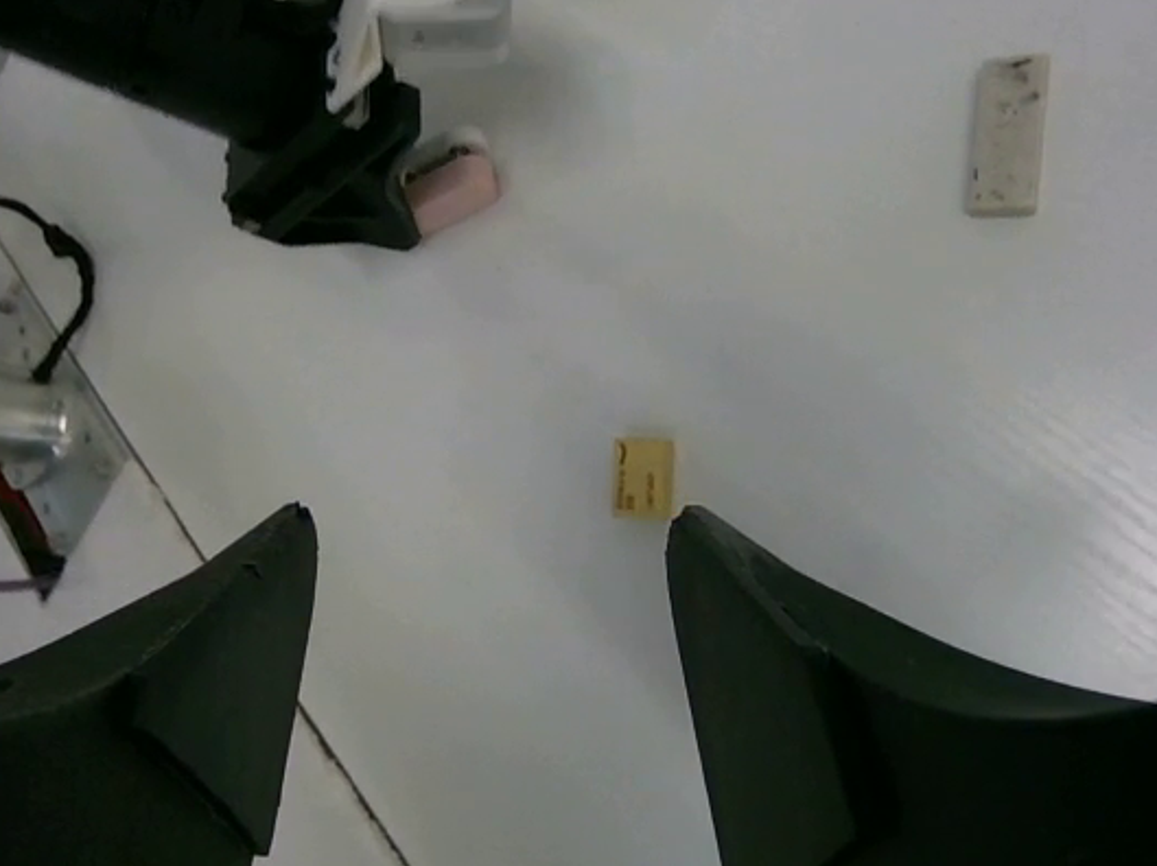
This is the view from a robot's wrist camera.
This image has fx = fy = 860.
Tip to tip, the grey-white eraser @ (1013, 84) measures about 0.057 metres.
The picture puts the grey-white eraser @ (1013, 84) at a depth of 0.294 metres.
